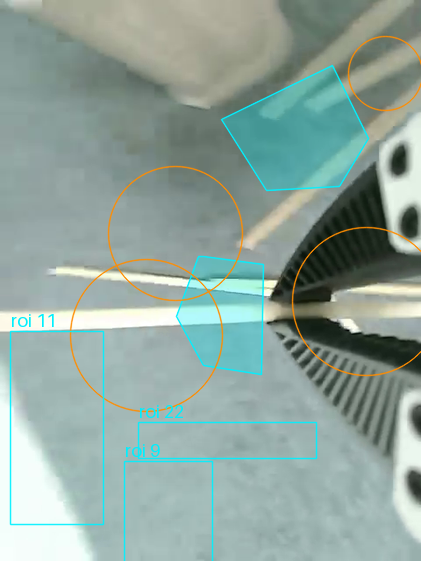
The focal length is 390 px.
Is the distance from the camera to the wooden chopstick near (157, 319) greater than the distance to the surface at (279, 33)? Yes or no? no
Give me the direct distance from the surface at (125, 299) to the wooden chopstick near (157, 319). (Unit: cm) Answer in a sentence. The estimated distance from the wooden chopstick near (157, 319) to the surface at (125, 299) is 18.4 cm.
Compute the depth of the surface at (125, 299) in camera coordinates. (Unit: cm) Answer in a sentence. In this image, the depth of the surface at (125, 299) is roughly 29.6 cm.
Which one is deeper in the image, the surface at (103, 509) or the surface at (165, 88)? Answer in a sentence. From the camera's viewpoint, the farther of the surface at (165, 88) and the surface at (103, 509) is the surface at (103, 509).
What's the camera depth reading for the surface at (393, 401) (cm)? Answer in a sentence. From where the picture was taken, the surface at (393, 401) is about 7.7 cm away.
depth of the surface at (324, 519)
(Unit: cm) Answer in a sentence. The range from the camera to the surface at (324, 519) is 30.6 cm.
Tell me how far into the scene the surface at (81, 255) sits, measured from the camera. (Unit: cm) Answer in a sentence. The distance from the camera to the surface at (81, 255) is 29.4 cm.
